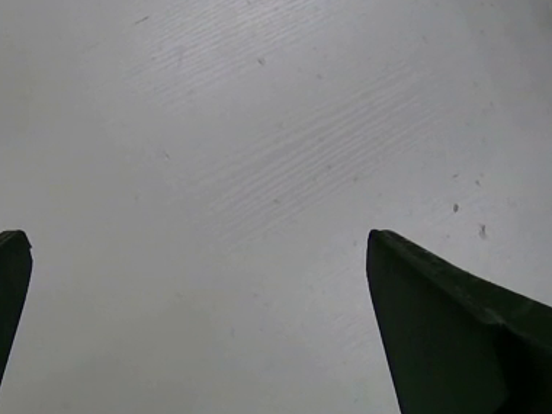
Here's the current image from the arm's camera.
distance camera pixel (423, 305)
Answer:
In this image, the depth of pixel (423, 305) is roughly 115 mm.
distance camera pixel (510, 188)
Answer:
In this image, the depth of pixel (510, 188) is roughly 427 mm.
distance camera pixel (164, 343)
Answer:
In this image, the depth of pixel (164, 343) is roughly 369 mm.
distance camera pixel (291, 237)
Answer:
In this image, the depth of pixel (291, 237) is roughly 387 mm.
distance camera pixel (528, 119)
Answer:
In this image, the depth of pixel (528, 119) is roughly 427 mm.
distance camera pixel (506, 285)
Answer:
In this image, the depth of pixel (506, 285) is roughly 432 mm.
